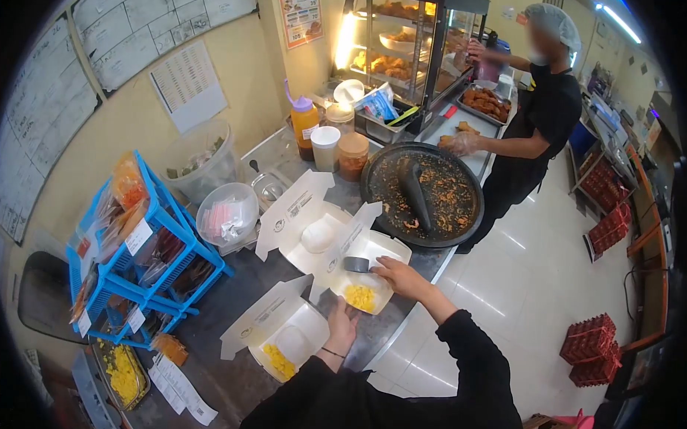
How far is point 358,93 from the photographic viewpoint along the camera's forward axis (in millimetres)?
822

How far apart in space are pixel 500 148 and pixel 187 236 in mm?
937

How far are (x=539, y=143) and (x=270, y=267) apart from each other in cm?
95.8

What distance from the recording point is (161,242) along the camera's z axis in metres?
0.401

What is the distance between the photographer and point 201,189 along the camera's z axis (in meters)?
0.601

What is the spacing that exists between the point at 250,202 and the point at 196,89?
1.495 feet

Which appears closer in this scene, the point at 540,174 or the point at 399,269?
the point at 399,269

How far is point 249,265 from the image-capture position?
57.9 cm

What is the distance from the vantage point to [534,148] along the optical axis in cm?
55.8

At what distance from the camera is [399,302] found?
53.9cm

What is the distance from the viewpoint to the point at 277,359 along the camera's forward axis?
450 millimetres

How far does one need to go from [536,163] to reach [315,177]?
0.878 m

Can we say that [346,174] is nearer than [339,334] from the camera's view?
No

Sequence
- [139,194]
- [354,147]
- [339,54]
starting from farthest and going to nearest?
[339,54] → [354,147] → [139,194]

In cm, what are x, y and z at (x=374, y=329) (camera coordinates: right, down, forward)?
(7.6, 27.9, 50.2)

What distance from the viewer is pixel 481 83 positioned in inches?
42.27

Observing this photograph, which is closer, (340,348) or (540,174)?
(340,348)

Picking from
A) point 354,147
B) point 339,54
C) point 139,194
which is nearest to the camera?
point 139,194

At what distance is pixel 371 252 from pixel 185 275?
0.522m

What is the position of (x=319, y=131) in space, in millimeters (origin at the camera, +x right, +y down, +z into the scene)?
(-72, -251, 662)

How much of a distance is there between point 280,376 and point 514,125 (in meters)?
1.127

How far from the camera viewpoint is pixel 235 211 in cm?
52.7

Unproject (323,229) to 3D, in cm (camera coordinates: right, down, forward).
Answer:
(-5.3, 4.1, 62.0)
